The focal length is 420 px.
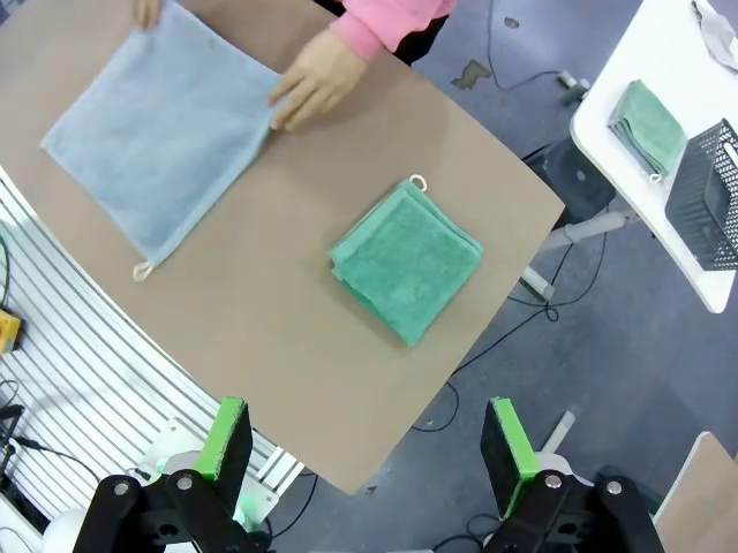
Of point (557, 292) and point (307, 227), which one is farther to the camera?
point (557, 292)

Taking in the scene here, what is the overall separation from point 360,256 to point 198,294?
23.6 centimetres

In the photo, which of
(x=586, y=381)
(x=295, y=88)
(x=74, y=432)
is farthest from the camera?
(x=586, y=381)

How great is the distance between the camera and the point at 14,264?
62.4 cm

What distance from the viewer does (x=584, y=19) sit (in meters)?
1.841

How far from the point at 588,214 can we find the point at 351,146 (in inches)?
37.09

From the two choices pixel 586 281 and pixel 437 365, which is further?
pixel 586 281

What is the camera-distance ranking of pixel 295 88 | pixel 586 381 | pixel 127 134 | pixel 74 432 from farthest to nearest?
1. pixel 586 381
2. pixel 74 432
3. pixel 127 134
4. pixel 295 88

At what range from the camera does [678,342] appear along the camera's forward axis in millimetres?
1739

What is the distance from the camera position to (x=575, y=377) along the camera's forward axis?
1.616 metres

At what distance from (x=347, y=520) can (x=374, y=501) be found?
0.129m

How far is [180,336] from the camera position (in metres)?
0.551

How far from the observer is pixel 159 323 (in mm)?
547

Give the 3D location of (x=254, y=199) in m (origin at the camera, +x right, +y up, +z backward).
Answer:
(-0.170, 0.123, -0.584)

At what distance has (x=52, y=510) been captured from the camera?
588mm

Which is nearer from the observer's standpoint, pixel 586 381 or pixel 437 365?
pixel 437 365

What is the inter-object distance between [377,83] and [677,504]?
1.253 metres

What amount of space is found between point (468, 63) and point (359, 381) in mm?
1621

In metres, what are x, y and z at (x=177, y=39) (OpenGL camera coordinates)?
(-0.337, 0.426, -0.582)

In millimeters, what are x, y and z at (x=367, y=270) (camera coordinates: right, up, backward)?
(-5, 20, -570)

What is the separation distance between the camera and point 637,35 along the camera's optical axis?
77.7cm

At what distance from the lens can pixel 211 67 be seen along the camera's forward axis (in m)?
0.588

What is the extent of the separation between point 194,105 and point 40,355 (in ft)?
1.832
